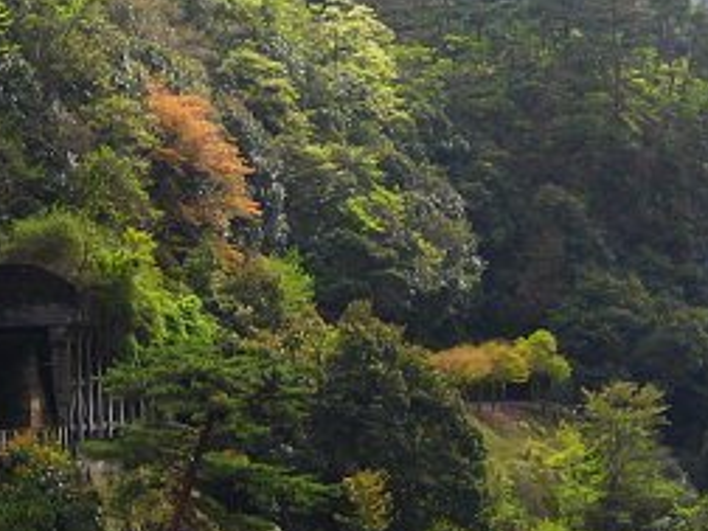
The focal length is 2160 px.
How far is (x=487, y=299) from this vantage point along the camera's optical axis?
69.1 m

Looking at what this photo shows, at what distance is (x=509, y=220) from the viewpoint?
71.1 metres

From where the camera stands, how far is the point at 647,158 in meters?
74.2

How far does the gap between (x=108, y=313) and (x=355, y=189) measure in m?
18.9

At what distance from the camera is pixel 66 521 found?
34625mm

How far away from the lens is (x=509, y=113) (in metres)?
75.3

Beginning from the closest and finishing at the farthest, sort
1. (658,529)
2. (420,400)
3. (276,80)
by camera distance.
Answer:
(420,400)
(658,529)
(276,80)

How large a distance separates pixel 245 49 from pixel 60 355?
23913mm

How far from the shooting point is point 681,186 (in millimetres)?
74133

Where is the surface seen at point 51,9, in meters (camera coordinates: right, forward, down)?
(-7.87, 56.03, -6.70)

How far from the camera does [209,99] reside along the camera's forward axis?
204ft

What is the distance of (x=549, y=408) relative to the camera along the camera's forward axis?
63.1 metres

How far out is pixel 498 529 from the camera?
160 ft

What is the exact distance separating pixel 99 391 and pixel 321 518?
25.1 ft

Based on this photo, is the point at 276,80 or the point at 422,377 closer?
the point at 422,377

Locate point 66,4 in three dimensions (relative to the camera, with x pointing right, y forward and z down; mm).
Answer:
(-7616, 56899, -6945)

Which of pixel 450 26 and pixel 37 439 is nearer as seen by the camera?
pixel 37 439

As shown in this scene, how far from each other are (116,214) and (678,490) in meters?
16.8

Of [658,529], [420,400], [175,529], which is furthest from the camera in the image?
[658,529]

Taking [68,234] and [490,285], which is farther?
[490,285]

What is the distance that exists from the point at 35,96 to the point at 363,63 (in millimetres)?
23677

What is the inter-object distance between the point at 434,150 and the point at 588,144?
5.35 meters

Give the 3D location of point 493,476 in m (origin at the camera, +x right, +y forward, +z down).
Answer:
(3.19, 51.23, 4.89)
